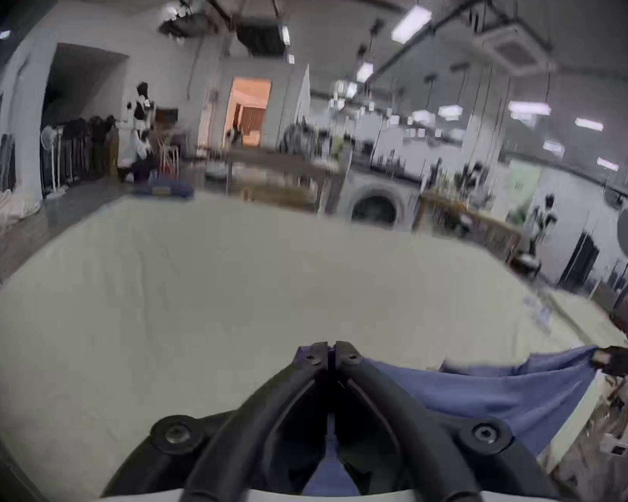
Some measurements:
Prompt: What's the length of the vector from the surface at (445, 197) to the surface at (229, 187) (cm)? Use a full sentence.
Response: Taking depth into account, the surface at (445, 197) and the surface at (229, 187) are 191.4 cm apart.

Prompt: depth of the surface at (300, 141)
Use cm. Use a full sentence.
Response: Along the camera's viewing axis, the surface at (300, 141) is 149.8 cm out.

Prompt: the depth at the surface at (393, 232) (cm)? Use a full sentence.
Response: The depth at the surface at (393, 232) is 104.8 cm.

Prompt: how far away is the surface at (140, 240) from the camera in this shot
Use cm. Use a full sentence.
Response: The depth at the surface at (140, 240) is 48.8 cm.

